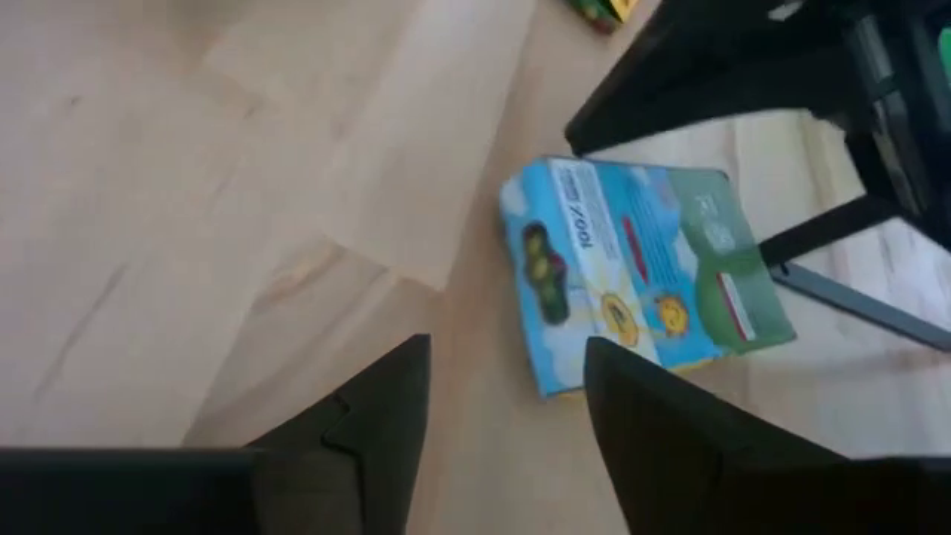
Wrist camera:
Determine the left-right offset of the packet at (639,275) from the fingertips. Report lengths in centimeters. The left/right gap between the gripper fingers and the packet at (639,275) measures 4.2 cm to the right.
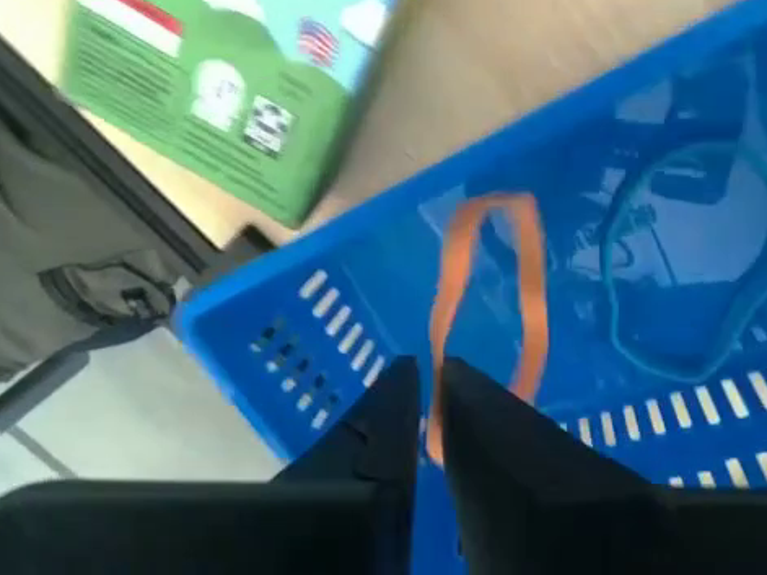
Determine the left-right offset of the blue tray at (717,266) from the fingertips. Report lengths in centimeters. The left/right gap between the gripper fingers and the blue tray at (717,266) measures 8.0 cm to the right.
